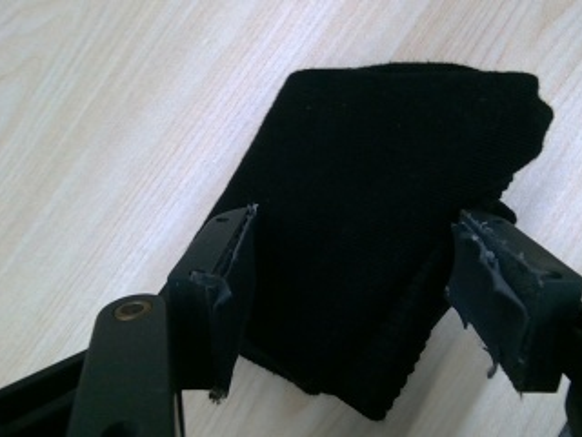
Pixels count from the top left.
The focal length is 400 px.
Find out if the black knitted cloth seen at [370, 246] is farther than 20 cm from the camera
Answer: no
the depth at the surface at [537, 101]? Give it in centimeters. Round it. Number only.
Answer: 10
What's the z-distance of the surface at [388, 164] from the camera? Give it in centimeters. Round it. Number only.
Answer: 10
Tell me the distance from the viewpoint to the surface at [426, 325]. Give it in centimeters. Round it. Number only.
Answer: 10
What's the distance between the black knitted cloth seen at [370, 246] and the surface at [388, 164]? Give it in centimeters. Round it. Number only.
Answer: 2
